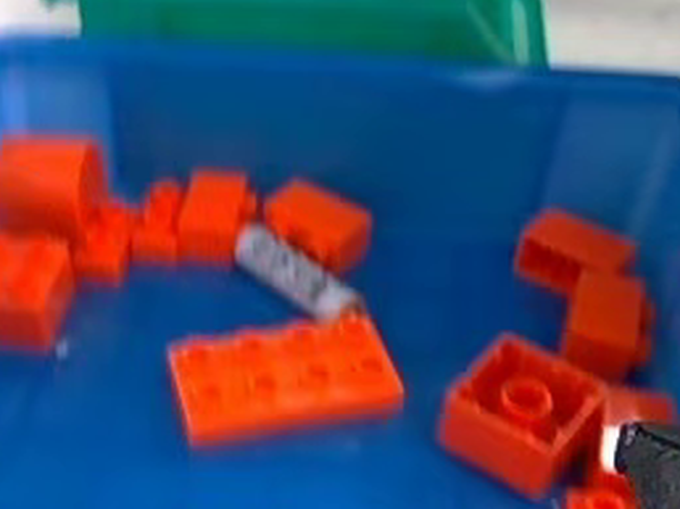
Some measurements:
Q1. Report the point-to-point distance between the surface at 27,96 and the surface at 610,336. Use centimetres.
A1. 19.6 centimeters.

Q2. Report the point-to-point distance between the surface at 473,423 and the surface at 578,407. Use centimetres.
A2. 3.0 centimeters.

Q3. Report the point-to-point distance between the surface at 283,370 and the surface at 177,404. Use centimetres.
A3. 3.1 centimeters.

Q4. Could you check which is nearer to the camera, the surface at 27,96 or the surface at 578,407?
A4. The surface at 578,407.

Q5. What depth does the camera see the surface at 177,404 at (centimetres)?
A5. 28.6 centimeters.

